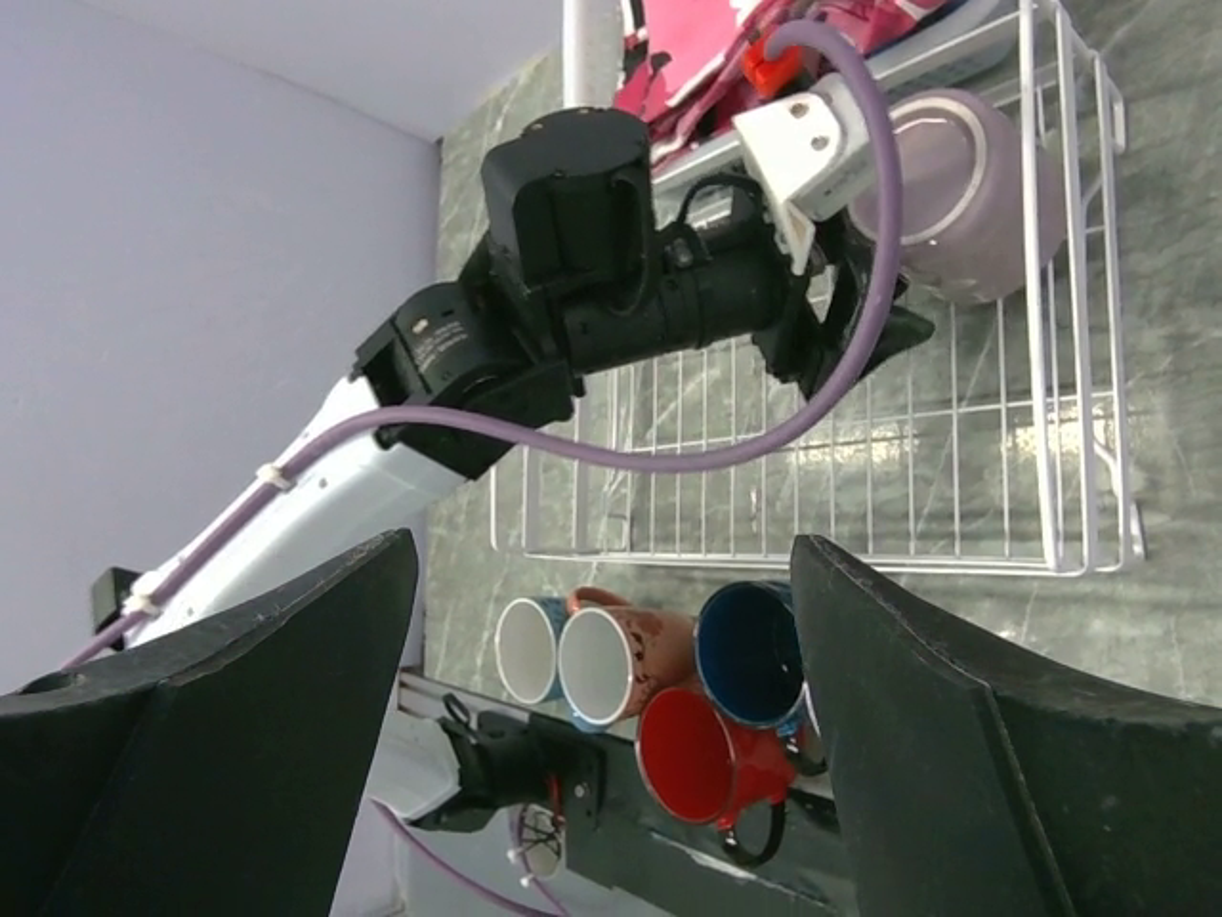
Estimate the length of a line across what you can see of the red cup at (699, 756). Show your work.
True size ≈ 12.4 cm
Opposite edges: (641, 713), (784, 819)
Size in pixels = √((784 - 641)² + (819 - 713)²) = 178 px
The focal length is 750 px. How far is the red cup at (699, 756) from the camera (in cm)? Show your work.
Depth = focal length · true size / size in pixels = 750 · 12.4 / 178 = 52.2 cm
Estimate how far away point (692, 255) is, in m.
0.330
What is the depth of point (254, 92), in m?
0.885
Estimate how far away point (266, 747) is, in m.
0.089
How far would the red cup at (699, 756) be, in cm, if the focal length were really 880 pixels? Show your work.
Depth = focal length · true size / size in pixels = 880 · 12.4 / 178 = 61.3 cm
